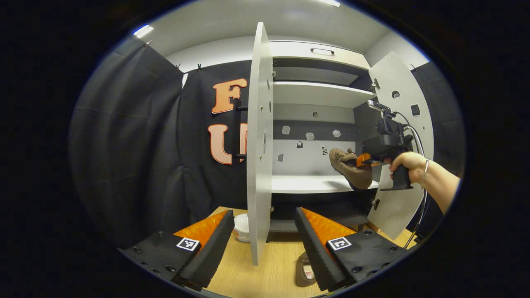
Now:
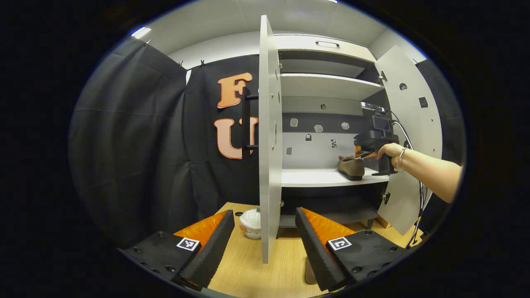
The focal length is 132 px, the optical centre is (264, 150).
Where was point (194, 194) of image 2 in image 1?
[187, 197]
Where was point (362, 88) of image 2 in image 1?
[355, 96]
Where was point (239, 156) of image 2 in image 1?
[230, 162]
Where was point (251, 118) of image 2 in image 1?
[242, 126]
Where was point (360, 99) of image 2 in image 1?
[352, 107]
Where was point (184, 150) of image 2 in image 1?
[177, 154]
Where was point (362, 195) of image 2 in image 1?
[350, 201]
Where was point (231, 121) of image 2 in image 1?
[224, 127]
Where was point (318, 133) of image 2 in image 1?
[309, 141]
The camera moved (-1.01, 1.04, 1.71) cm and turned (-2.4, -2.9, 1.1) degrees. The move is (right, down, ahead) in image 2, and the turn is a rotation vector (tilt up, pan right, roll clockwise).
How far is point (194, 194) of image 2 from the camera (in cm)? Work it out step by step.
Match in image 1: (187, 197)
Lens distortion: too large to triangulate
Depth ~ 93.4 cm
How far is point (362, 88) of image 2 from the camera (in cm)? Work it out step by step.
Match in image 1: (355, 96)
Lens distortion: too large to triangulate
Depth ~ 44.2 cm
